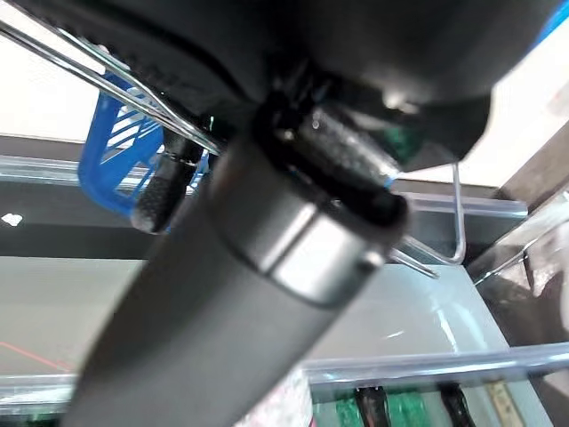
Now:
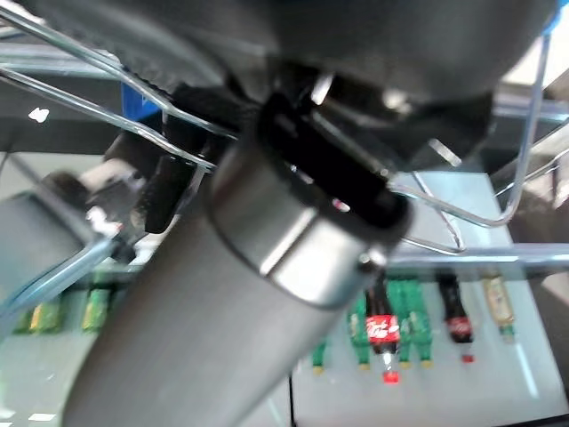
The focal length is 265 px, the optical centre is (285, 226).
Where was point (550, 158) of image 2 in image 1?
[520, 248]
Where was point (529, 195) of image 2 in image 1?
[507, 283]
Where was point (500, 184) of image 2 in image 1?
[477, 275]
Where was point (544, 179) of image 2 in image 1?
[518, 268]
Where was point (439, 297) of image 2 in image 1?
[444, 410]
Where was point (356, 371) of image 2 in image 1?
out of view
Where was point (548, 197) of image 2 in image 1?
[526, 285]
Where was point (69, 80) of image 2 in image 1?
[49, 186]
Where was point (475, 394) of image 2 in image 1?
out of view
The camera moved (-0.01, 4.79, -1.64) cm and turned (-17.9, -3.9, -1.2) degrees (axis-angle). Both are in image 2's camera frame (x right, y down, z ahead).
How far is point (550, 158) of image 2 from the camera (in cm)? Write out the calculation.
Same point in image 1: (520, 248)
Lens distortion: too large to triangulate
Depth by eye: about 92.3 cm
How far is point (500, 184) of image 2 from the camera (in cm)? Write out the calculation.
Same point in image 1: (477, 275)
Lens distortion: small
With the camera's turn undone = (477, 275) rotated by (17.9, 3.9, 1.2) degrees = (503, 196)
Disparity in y = 196 - 184 = 12 px
Pixels from centre = 196 - 226 = -30 px
Depth = (focal length * move down - pixels from centre * move ahead) / disparity = (265 * 4.79 - (-30) * (-1.64)) / 12 = (1269.35 - 49.2) / 12 = 1220.15 / 12 = 101.7 cm
